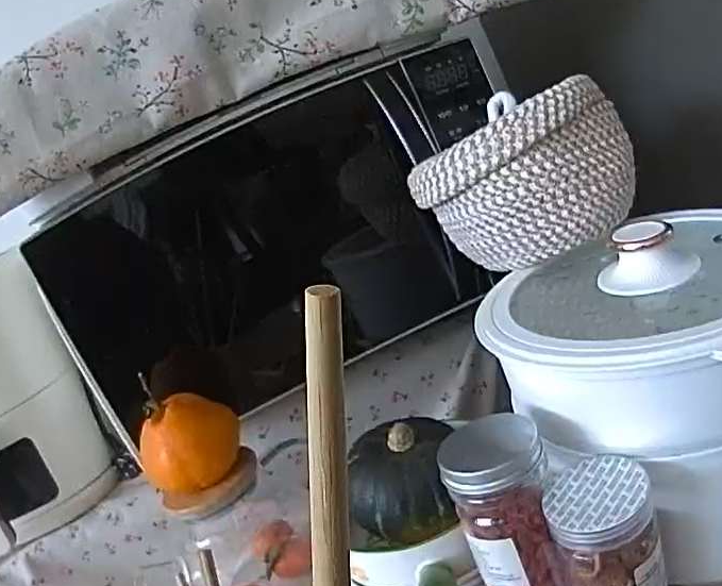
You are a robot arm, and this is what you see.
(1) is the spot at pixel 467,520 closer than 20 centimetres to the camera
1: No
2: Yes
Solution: 1
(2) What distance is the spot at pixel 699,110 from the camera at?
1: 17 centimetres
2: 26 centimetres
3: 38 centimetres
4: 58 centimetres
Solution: 4
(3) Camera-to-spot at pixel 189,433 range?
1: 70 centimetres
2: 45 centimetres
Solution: 2
